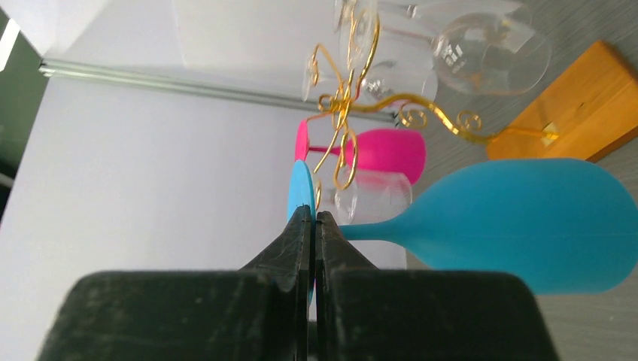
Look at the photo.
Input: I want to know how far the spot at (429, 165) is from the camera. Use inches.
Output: 30.0 inches.
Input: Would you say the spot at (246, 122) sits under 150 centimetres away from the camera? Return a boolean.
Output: true
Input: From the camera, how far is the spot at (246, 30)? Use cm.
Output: Maybe 70.2 centimetres.
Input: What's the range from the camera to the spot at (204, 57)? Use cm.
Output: I'd say 78.9 centimetres.
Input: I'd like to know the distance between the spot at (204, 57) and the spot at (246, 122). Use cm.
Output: About 19.7 centimetres.
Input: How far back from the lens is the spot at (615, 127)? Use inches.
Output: I'd say 14.1 inches.
